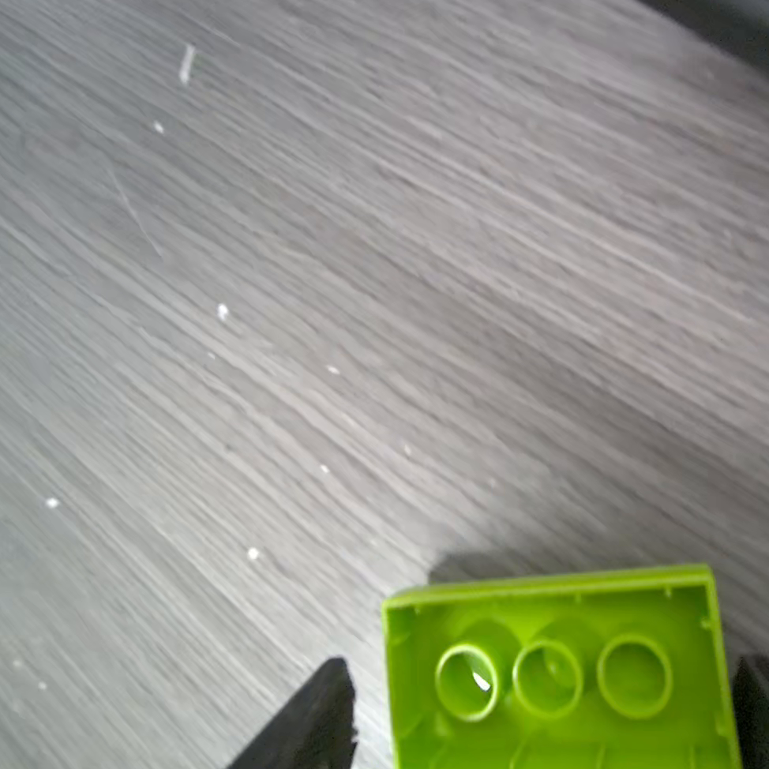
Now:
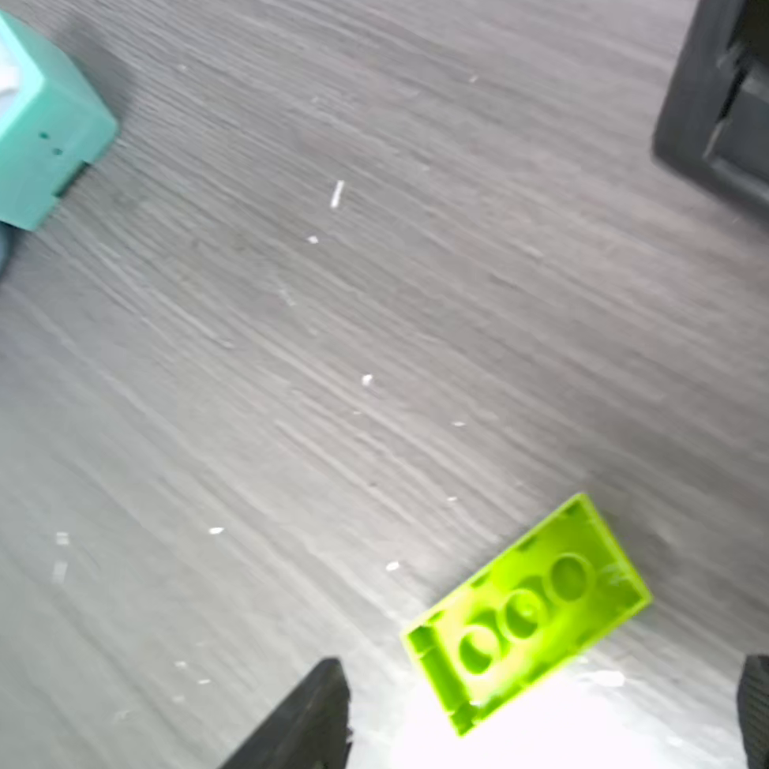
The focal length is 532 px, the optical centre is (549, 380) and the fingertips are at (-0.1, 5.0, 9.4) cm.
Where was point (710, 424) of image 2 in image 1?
[662, 371]
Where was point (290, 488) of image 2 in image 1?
[135, 451]
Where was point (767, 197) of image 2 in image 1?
[736, 1]
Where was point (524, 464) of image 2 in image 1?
[415, 425]
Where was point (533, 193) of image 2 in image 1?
[433, 49]
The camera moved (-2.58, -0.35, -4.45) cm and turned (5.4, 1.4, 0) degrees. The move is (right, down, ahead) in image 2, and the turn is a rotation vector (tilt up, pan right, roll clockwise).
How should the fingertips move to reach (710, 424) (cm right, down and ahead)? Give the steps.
In image 1: (662, 371)
Lens distortion: small
With the camera's turn undone = (662, 371) rotated by (-5.4, -1.4, 0) degrees = (649, 421)
Disparity in x = 649 - 710 = -61 px
Pixels from centre = 649 - 549 = 100 px
Depth = (focal length · move right - pixels from centre · move ahead) / disparity = (532 · (-2.58) - 100 · (-4.45)) / (-61) = (-1372.56 - (-445)) / (-61) = -927.56 / (-61) = 15.2 cm
Right of the camera = (x - centre x) · depth / focal length = (710 - 549) · 15.2 / 532 = 4.6 cm
Down from the camera = (y - centre y) · depth / focal length = (424 - 380) · 15.2 / 532 = 1.3 cm
Offset = (right, down, depth) - fingertips = (4.6, 1.3, 15.2) - (-0.1, 5.0, 9.4) = (4.7, -3.7, 5.8) cm
Would closing now pinch that exact spot? no
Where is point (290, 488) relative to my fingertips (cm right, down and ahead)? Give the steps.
In image 1: (135, 451)
Lens distortion: small
With the camera's turn undone = (135, 451) rotated by (-5.4, -1.4, 0) degrees = (106, 505)
Disparity in x = 106 - 290 = -184 px
Pixels from centre = 106 - 549 = -443 px
Depth = (focal length · move right - pixels from centre · move ahead) / disparity = (532 · (-2.58) - (-443) · (-4.45)) / (-184) = (-1372.56 - 1971.35) / (-184) = -3343.91 / (-184) = 18.2 cm
Right of the camera ≈ -8.8 cm
Down from the camera ≈ 3.4 cm
Offset = (right, down, depth) - fingertips = (-8.8, 3.4, 18.2) - (-0.1, 5.0, 9.4) = (-8.7, -1.6, 8.8) cm
Would closing now pinch that exact spot? no
